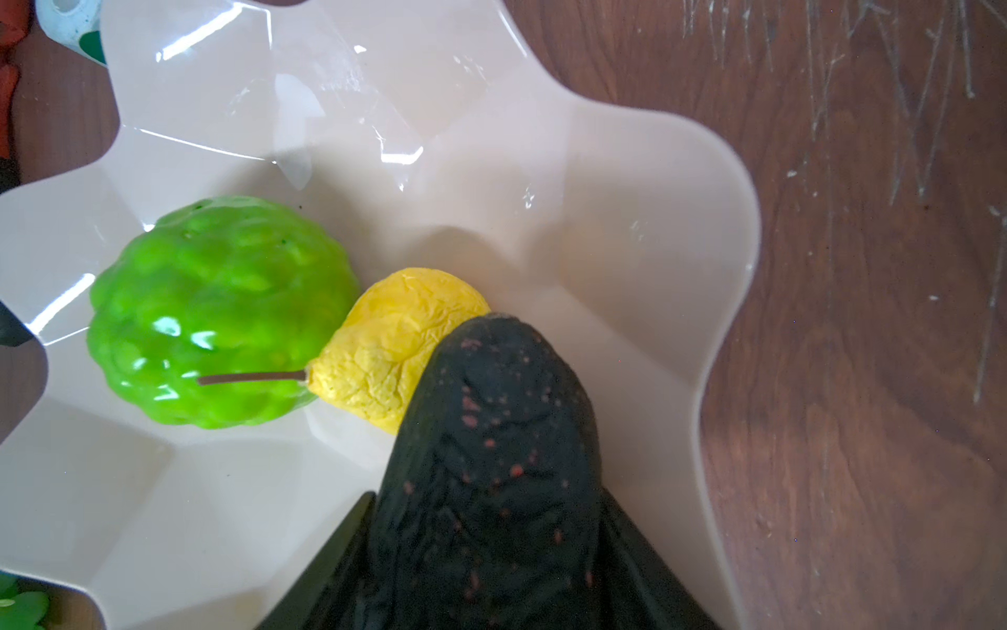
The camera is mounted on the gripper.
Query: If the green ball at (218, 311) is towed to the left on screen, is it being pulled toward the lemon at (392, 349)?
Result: No
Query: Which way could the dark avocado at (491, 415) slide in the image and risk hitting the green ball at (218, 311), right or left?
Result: Left
